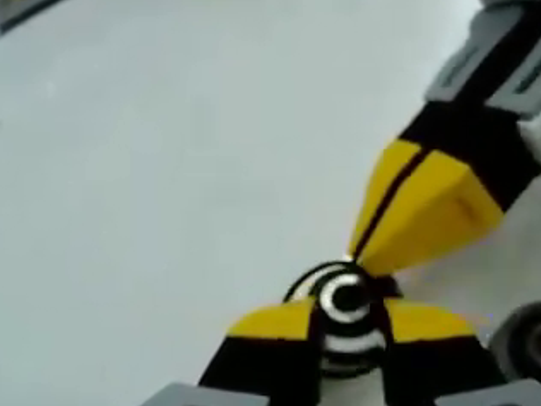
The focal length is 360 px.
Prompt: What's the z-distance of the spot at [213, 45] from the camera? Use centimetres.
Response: Roughly 35.5 centimetres from the viewpoint.

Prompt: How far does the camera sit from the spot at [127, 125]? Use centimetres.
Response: The spot at [127, 125] sits about 27.6 centimetres away.

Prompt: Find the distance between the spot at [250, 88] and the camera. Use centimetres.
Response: The depth is 28.1 centimetres.

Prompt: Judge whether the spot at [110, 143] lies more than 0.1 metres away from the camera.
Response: Yep

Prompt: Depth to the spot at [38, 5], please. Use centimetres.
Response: It's roughly 174.0 centimetres from the lens.

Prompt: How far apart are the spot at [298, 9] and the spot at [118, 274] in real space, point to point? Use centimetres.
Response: Around 36.2 centimetres.

